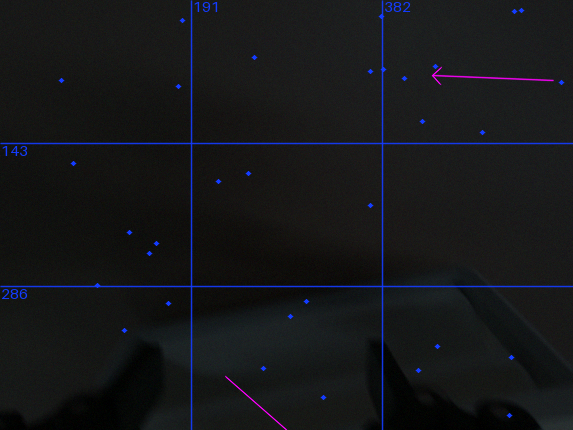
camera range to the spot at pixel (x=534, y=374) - 18.0cm.
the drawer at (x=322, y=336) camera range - 25.2cm.
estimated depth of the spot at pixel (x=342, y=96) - 21.5cm.
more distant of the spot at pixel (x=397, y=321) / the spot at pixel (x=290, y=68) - The spot at pixel (x=397, y=321).
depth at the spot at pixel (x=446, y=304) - 24.3cm.
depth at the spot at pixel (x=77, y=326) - 29.0cm.
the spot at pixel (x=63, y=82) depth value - 21.1cm.
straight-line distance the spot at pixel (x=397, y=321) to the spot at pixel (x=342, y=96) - 15.8cm.
